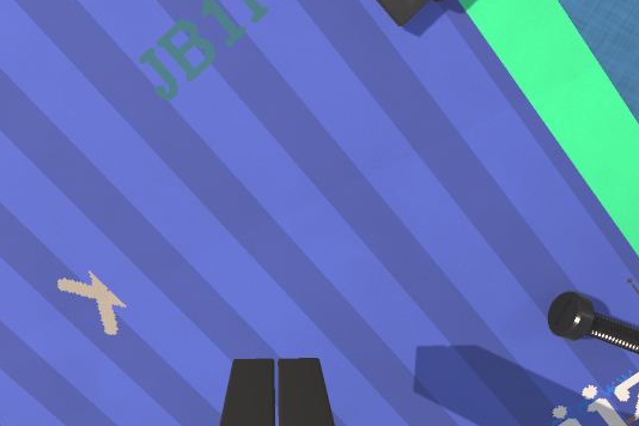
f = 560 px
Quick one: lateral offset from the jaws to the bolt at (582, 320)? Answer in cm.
Measured left/right from the fingertips, the bolt at (582, 320) sits 9.5 cm to the right.

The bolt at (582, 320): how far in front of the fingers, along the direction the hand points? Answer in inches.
Along where the gripper points, the separation between its tips and the bolt at (582, 320) is 1.8 in.

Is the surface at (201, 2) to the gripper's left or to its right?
The side of the gripper that the surface at (201, 2) is on is the left.

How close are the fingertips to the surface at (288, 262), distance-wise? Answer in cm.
From the fingertips, the distance to the surface at (288, 262) comes to 6.0 cm.

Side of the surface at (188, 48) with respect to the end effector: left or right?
Relative to my fingers, the surface at (188, 48) is on my left.

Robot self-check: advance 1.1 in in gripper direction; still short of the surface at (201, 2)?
yes

